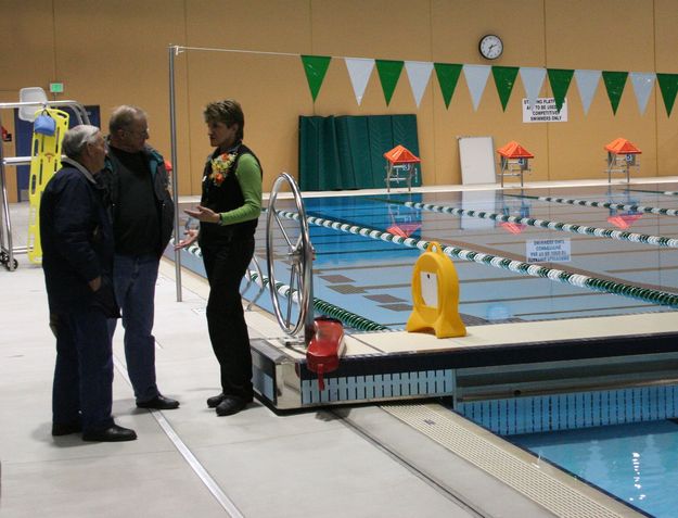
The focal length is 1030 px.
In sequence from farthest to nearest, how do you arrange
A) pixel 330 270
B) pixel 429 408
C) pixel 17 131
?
pixel 17 131
pixel 330 270
pixel 429 408

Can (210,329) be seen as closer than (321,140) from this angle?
Yes

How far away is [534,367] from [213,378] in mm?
1573

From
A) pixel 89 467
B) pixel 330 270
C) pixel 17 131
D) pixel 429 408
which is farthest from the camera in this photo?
pixel 17 131

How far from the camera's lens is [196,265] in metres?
10.5

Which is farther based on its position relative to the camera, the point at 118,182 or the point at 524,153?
the point at 524,153

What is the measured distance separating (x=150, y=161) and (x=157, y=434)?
117 cm

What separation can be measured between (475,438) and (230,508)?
1135mm

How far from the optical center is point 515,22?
23.0 meters

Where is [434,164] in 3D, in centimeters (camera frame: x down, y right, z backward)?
(-208, 210, -2273)

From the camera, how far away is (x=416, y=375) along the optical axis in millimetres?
4566

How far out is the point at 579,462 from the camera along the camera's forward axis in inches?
177

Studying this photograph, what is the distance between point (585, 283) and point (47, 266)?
5.41 meters

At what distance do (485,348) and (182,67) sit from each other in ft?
56.2

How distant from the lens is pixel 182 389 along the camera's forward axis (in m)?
4.94

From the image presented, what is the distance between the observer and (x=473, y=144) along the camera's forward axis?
22734 mm

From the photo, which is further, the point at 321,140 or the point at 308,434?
the point at 321,140

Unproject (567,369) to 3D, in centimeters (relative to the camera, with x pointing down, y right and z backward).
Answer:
(52, 107, -485)

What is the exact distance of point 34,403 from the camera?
473 centimetres

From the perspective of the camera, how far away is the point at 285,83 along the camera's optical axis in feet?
70.9

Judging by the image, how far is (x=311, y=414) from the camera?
4.43 metres

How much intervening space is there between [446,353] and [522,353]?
37 centimetres

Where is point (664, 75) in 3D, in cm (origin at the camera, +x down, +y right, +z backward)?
(-178, 316, -1004)
